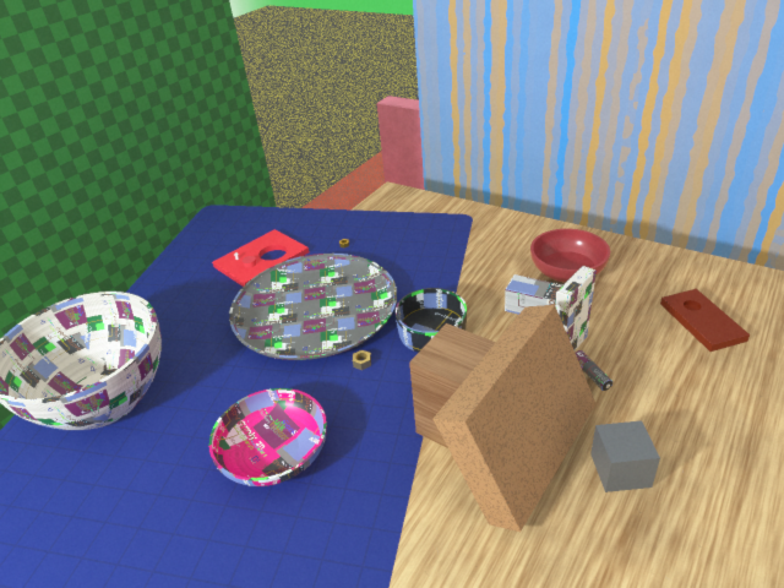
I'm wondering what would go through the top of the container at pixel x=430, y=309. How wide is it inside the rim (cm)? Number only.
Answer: 7.7
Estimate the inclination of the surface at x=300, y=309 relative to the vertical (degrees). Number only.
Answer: 90
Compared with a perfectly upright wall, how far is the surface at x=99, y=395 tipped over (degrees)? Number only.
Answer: 7
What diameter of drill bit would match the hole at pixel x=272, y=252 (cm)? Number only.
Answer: 4.0
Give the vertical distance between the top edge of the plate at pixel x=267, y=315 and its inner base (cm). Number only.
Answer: 1.3
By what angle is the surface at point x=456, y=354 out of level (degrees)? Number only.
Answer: 0
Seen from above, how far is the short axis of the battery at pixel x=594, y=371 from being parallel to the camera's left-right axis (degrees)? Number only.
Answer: 18
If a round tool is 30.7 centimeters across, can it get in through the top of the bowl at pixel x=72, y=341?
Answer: no
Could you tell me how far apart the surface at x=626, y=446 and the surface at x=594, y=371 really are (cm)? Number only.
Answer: 11.9
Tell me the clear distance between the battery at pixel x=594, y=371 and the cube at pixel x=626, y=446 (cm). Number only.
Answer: 7.3
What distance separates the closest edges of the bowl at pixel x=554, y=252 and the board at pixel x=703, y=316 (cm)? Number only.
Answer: 7.4
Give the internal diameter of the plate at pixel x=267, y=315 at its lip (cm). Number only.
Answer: 20.0
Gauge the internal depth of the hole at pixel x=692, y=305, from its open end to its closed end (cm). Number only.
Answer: 0.6
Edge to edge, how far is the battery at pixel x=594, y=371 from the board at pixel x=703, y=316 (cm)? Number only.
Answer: 12.2
